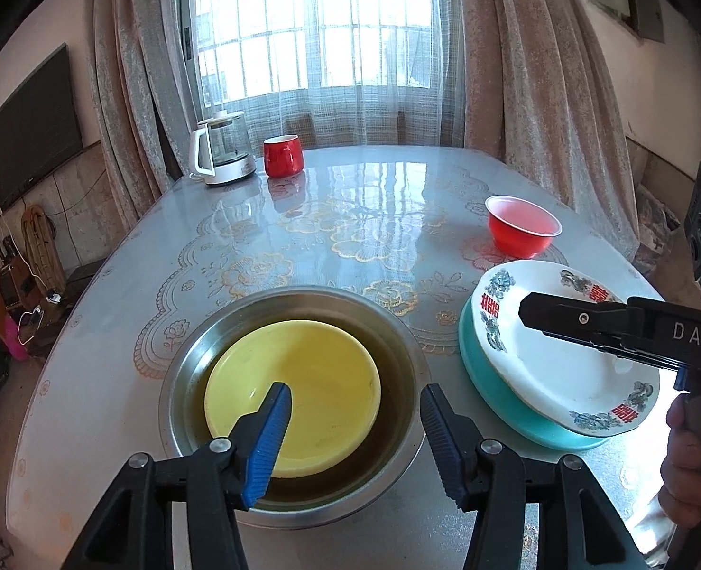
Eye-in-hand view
Point to a steel basin. Answer: (407, 341)
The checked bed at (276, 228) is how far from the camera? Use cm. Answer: I can't tell, because I don't see any checked bed.
